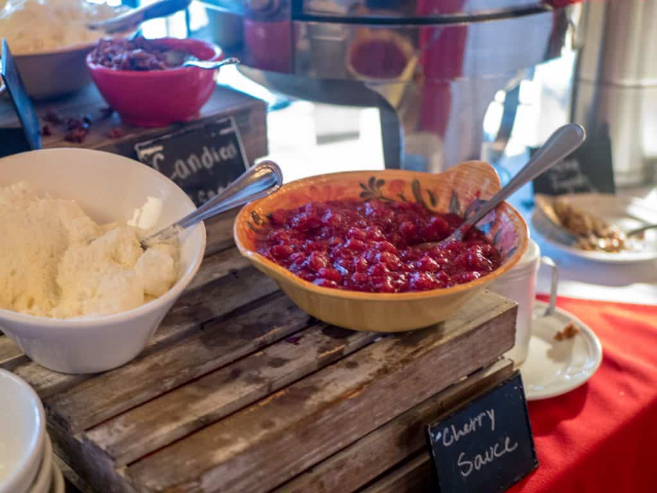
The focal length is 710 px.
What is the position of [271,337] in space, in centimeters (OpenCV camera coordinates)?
(-6, 10, 75)

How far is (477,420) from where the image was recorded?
76cm

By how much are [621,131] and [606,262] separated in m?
0.54

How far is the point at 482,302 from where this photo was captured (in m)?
0.82

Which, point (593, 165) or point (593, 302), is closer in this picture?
point (593, 302)

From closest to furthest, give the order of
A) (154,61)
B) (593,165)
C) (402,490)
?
(402,490) → (154,61) → (593,165)

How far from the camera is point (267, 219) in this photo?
0.81 metres

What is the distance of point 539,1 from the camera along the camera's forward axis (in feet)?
3.87

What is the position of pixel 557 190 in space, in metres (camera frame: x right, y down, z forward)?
(0.51, -0.12, 1.57)

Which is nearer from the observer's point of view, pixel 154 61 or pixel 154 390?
pixel 154 390

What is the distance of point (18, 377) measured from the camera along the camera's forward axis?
0.60 m

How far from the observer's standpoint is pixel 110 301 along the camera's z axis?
25.8 inches

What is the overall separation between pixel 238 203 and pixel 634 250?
3.07 ft

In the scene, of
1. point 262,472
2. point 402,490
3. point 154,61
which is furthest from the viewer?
point 154,61

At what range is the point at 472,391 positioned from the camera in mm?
816

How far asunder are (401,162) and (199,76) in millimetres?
450

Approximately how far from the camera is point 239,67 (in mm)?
1313

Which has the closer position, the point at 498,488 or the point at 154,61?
the point at 498,488

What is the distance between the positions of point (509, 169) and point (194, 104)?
0.99m

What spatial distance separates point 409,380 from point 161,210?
0.34m

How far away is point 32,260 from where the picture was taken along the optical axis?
696 mm

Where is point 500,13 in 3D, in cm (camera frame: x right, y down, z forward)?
(28, -38, 116)

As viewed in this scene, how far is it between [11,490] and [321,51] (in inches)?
33.6
